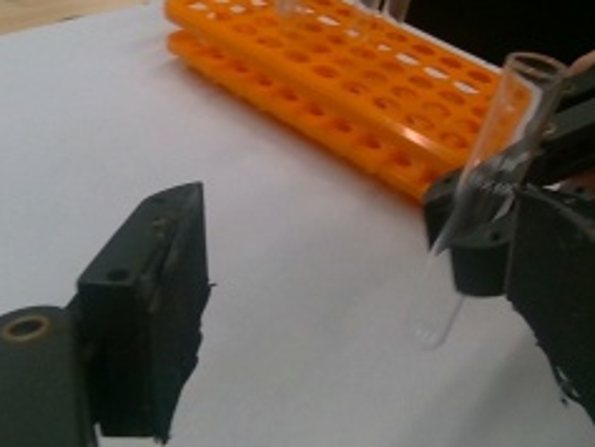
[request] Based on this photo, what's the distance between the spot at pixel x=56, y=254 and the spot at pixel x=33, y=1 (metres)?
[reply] 0.330 metres
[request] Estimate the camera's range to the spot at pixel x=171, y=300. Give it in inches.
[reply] 3.2 inches
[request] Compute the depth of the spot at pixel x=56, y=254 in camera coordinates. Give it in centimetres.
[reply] 25.8 centimetres
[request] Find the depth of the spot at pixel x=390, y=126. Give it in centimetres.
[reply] 30.5 centimetres
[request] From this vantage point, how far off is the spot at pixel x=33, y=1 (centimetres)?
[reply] 48.0 centimetres
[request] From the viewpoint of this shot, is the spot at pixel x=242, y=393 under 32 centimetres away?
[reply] Yes
